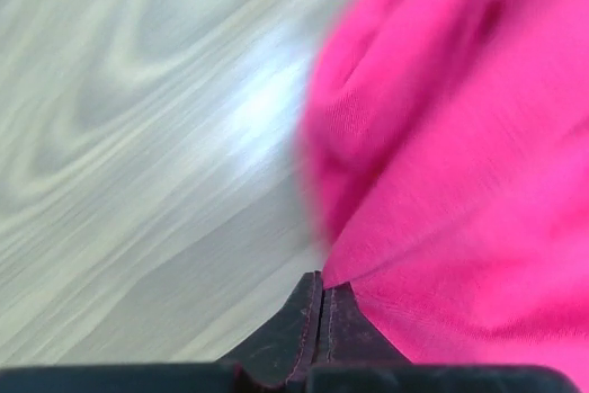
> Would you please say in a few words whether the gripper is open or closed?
It looks closed.
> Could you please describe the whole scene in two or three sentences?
A dark gripper reaches in from the bottom edge, with its fingertips at a bright pink piece of fabric that fills much of the right side. The fabric is gathered into soft folds. Beneath it is a pale greyish surface with a wood-grain pattern and a bright patch of reflected light.
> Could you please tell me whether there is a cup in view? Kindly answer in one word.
No
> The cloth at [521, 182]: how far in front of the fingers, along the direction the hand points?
0.9 inches
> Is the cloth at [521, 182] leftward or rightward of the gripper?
right
